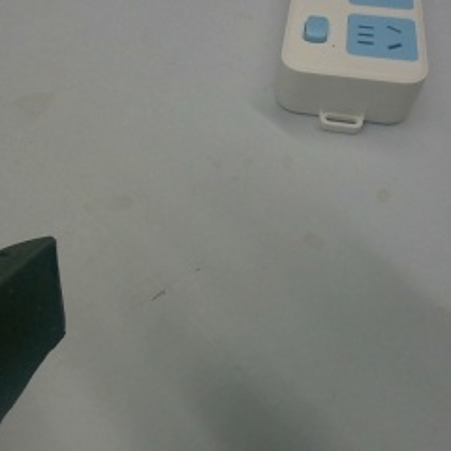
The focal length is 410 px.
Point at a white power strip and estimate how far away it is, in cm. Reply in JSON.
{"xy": [354, 61], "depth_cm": 19.5}
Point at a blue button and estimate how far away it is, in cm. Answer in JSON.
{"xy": [316, 27], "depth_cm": 20.7}
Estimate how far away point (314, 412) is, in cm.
14.2
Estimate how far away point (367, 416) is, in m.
0.141
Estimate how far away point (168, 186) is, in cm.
19.3
